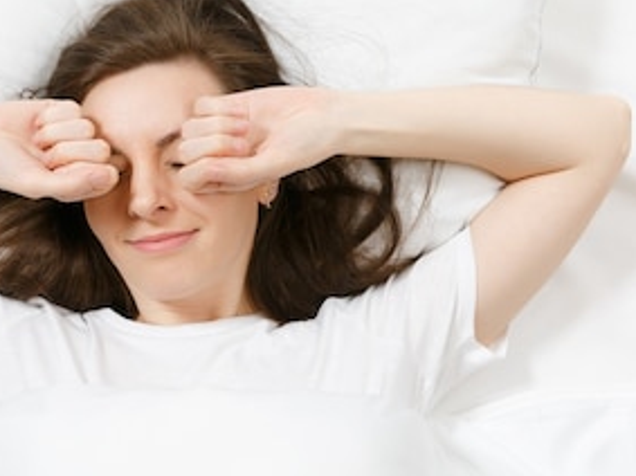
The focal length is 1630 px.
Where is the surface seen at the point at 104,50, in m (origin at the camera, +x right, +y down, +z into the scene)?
(-0.19, -0.17, 1.47)

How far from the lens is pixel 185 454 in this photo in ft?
4.19

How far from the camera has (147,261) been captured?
143cm

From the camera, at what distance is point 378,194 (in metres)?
1.54

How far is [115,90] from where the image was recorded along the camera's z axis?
144 centimetres

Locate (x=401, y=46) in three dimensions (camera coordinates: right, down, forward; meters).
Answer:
(0.08, -0.18, 1.55)

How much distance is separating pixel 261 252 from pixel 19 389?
0.27 meters

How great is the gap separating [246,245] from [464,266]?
201 mm

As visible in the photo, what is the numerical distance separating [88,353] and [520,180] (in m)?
0.43

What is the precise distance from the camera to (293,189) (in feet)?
5.14

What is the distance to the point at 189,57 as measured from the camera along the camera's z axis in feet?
4.83

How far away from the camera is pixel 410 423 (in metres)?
1.36

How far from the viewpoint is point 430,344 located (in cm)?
146

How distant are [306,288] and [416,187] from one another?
140mm

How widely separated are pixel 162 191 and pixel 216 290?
153 mm

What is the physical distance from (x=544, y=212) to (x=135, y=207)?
371mm

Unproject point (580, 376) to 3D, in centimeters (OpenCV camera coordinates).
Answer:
(24, 13, 153)

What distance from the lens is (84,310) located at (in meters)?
1.56
